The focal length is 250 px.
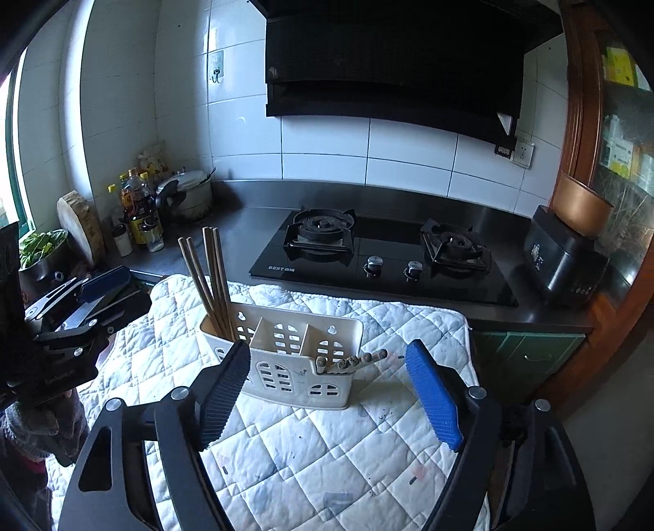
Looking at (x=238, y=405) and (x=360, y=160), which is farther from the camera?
(x=360, y=160)

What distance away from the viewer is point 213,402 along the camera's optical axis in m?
0.073

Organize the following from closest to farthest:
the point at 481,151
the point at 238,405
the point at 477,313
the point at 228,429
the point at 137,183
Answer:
the point at 228,429
the point at 238,405
the point at 477,313
the point at 137,183
the point at 481,151

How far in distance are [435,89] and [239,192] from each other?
2.827 feet

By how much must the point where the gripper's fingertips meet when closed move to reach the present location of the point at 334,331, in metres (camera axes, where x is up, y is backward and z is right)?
(-0.031, -0.186, 0.010)

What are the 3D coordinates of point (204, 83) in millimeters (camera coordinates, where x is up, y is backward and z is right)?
(815, -725, -508)

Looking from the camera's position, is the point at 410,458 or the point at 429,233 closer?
the point at 410,458

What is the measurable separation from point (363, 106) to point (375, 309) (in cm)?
65.5

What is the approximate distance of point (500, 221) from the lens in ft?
2.780

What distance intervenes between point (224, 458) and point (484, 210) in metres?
1.104

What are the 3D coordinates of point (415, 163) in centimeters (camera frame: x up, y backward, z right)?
(43.0, -82.9, 33.6)

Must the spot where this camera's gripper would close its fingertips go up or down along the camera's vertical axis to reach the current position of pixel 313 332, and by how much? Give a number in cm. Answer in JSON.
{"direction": "down", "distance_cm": 3.3}

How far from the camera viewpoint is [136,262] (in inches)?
27.18

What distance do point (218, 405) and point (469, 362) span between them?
0.462 m

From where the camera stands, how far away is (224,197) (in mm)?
1006

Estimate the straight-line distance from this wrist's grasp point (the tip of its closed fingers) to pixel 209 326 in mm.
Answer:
229

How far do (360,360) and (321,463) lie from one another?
0.221 m

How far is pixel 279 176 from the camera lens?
95.8 cm

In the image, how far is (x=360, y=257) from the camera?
718 mm

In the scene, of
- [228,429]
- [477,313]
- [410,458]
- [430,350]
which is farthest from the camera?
[477,313]

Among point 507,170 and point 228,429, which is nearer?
point 228,429

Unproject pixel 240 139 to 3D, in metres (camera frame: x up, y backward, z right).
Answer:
(0.568, -0.876, -0.351)

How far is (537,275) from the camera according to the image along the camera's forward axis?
1.933 feet

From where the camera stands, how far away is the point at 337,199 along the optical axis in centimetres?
95.1

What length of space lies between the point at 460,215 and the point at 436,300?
0.504 meters

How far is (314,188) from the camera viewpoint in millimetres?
940

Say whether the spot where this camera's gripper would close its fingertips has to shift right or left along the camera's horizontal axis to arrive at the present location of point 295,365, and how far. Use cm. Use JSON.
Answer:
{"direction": "left", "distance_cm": 3.5}
